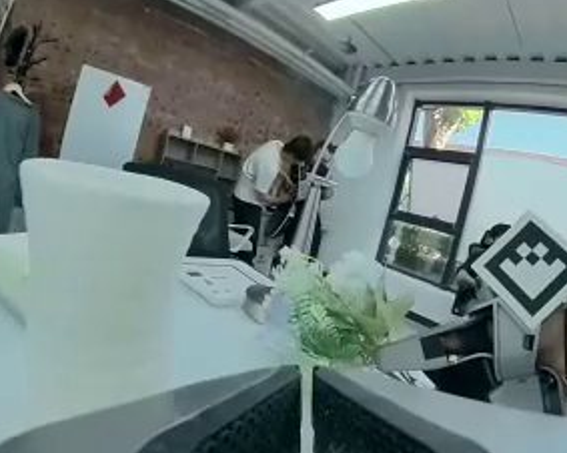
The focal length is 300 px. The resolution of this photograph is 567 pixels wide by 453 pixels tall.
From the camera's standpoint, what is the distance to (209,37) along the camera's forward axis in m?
2.767

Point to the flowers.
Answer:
(339, 313)

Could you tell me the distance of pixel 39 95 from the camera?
2.000 m

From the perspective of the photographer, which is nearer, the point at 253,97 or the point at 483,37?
the point at 483,37

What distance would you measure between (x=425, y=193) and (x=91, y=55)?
366.7 cm

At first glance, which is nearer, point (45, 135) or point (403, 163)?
point (45, 135)

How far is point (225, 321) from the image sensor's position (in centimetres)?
44.1

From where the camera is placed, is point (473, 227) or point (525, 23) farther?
point (473, 227)

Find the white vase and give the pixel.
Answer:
(103, 257)

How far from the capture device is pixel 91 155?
6.308 feet

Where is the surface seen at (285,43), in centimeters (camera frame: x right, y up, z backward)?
(-0.2, 192.3, -286.2)

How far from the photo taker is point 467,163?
2904mm

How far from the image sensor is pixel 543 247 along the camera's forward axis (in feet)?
0.572

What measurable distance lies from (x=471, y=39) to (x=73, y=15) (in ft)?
11.732

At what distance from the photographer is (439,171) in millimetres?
3149

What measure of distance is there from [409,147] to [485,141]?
2.963 feet

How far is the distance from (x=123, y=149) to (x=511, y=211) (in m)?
3.519

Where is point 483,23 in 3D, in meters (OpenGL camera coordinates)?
(1.691, 1.747, -1.953)

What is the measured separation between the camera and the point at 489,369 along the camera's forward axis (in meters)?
0.206
